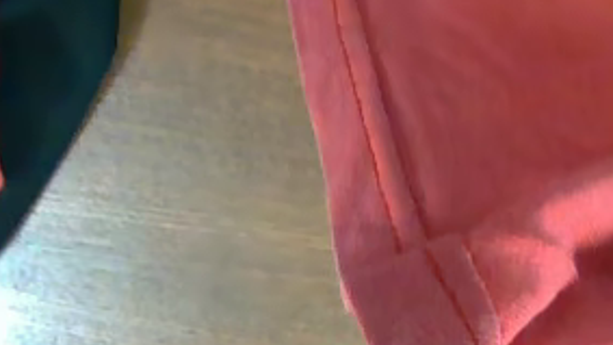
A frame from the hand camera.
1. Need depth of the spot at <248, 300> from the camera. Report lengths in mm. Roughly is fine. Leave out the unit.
316
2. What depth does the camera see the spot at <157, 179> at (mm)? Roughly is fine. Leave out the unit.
310
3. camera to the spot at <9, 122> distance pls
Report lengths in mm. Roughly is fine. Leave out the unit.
294
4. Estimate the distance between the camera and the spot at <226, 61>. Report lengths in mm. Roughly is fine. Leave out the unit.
294
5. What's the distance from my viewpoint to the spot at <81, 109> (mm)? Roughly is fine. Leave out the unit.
301
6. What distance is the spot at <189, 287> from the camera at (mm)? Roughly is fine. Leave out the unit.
319
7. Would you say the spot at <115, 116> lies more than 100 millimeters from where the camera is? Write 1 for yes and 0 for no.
1
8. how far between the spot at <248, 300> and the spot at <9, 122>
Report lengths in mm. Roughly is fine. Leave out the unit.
115
